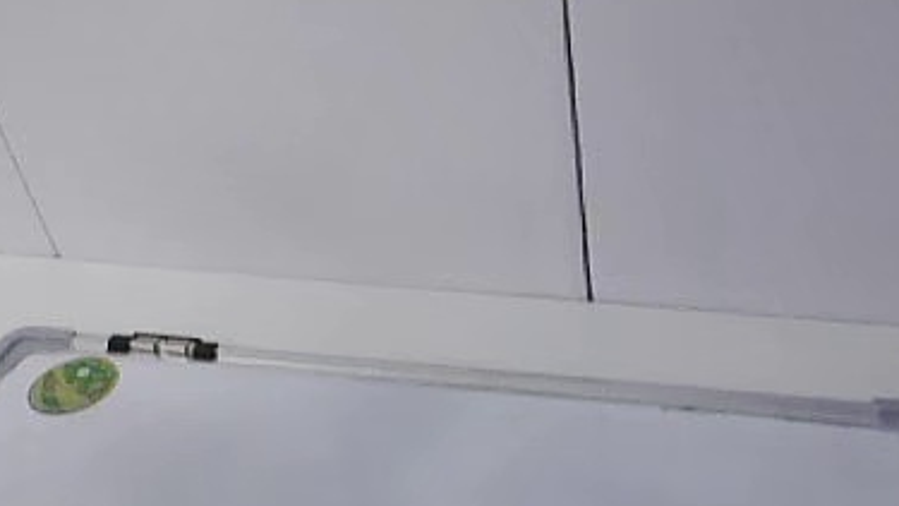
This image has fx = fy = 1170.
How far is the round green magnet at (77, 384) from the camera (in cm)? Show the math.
Real size ≈ 5.6 cm
Opposite edges: (29, 401), (117, 371)
Apparent size = √((117 - 29)² + (401 - 371)²) = 93 px
Distance = focal length × real size / apparent size = 1170 × 5.6 / 93 = 70.5 cm
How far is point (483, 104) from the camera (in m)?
0.704
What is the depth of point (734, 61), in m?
0.645
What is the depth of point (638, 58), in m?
0.659
